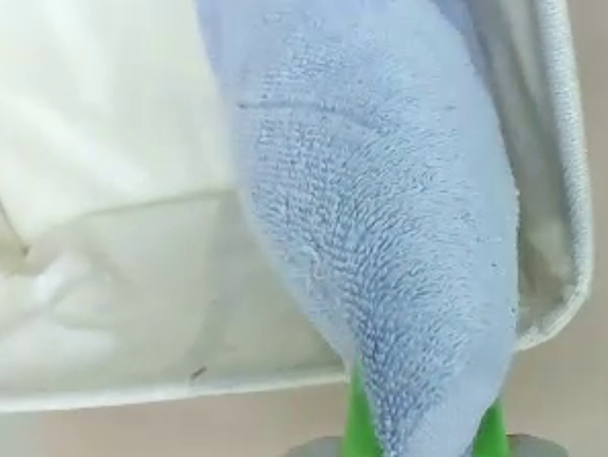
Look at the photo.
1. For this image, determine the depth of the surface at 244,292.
28.7 cm
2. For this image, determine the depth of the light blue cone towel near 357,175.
14.3 cm
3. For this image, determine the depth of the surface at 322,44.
15.4 cm
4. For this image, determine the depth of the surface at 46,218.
36.7 cm
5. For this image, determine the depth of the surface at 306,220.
14.5 cm
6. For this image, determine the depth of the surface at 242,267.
30.1 cm
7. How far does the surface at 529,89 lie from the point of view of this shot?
20.7 cm
